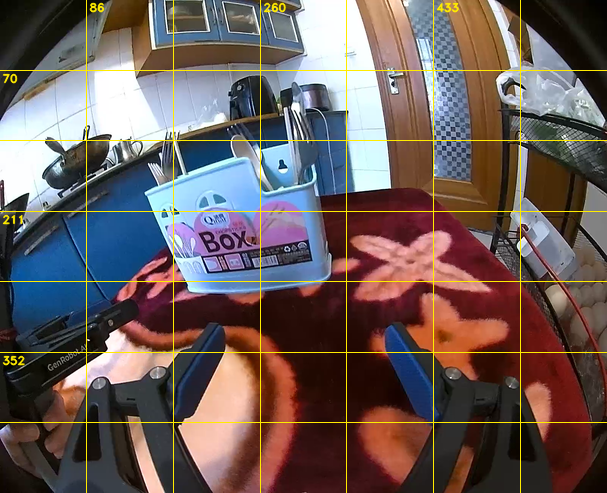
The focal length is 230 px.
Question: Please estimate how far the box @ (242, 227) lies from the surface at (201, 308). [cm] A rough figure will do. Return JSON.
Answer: {"answer_cm": 10}

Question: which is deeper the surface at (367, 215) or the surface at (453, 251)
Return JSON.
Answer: {"answer": "surface at (367, 215)"}

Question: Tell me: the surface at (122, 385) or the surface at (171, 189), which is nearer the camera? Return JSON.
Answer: {"answer": "surface at (122, 385)"}

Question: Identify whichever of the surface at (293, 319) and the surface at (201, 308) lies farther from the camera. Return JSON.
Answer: {"answer": "surface at (201, 308)"}

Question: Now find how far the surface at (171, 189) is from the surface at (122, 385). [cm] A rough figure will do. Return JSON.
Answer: {"answer_cm": 20}

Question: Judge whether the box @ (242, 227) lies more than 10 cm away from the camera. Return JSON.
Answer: {"answer": true}

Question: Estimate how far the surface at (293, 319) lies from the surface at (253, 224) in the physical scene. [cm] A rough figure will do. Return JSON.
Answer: {"answer_cm": 9}

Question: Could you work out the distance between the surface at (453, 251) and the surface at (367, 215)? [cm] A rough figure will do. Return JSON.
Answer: {"answer_cm": 16}

